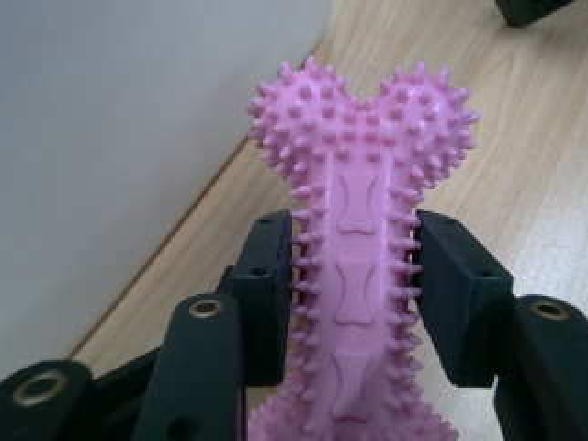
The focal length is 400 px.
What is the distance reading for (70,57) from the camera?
0.322 feet

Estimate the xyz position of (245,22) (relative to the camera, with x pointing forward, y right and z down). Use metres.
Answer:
(0.148, -0.018, -0.073)

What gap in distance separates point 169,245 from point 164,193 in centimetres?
3.3

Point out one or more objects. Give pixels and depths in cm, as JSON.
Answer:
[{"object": "pink bone toy", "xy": [364, 228], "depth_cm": 8.0}, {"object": "wall", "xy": [90, 157], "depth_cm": 12.1}]

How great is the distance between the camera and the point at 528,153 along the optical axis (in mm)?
184

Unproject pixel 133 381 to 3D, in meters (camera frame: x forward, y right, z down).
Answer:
(0.067, -0.027, 0.027)

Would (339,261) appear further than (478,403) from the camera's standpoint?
No

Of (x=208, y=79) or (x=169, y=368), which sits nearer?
(x=169, y=368)

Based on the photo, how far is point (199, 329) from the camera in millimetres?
63

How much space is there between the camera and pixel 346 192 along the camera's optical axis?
0.268ft

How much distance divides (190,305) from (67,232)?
80 millimetres

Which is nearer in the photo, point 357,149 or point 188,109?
point 357,149

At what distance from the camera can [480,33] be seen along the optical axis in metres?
0.213

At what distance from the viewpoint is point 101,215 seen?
0.137 meters

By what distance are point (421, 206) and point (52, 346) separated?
159 millimetres

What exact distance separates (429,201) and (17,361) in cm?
17.2

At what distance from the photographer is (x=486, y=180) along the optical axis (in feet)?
0.595

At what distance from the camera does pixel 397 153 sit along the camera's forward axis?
0.268 ft
